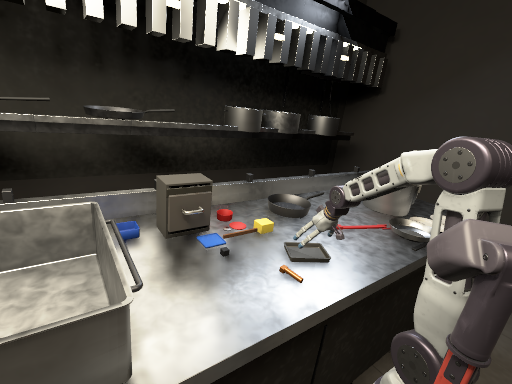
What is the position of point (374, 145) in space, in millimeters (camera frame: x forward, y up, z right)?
(3857, 664, 1693)

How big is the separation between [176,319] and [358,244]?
0.976 metres

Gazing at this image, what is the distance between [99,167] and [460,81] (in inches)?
152.09

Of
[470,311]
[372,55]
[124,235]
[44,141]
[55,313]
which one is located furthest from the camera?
[372,55]

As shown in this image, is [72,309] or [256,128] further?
[256,128]

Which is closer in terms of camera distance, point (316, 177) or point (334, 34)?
point (316, 177)

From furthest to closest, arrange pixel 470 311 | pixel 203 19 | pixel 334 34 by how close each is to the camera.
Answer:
pixel 334 34 > pixel 203 19 > pixel 470 311

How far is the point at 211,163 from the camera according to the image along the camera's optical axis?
124.08 inches

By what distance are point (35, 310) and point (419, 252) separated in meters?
1.590

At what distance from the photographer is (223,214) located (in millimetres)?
1540

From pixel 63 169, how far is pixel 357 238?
2422 mm

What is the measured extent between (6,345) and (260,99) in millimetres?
3165

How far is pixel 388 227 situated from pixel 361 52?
2.295 m

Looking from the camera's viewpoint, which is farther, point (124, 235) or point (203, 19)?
point (203, 19)

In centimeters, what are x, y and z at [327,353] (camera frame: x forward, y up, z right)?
(116.7, -69.8, 30.9)

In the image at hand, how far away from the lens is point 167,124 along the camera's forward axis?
2.075 meters

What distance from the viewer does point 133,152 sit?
2620 millimetres

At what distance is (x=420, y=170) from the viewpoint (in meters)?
0.582

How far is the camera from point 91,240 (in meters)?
1.016

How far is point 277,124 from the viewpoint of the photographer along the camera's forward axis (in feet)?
8.940

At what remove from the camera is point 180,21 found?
6.118 ft

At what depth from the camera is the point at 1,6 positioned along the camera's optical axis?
183.6 centimetres

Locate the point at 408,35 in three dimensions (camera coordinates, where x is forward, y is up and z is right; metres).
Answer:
(3.363, 1.949, 1.900)
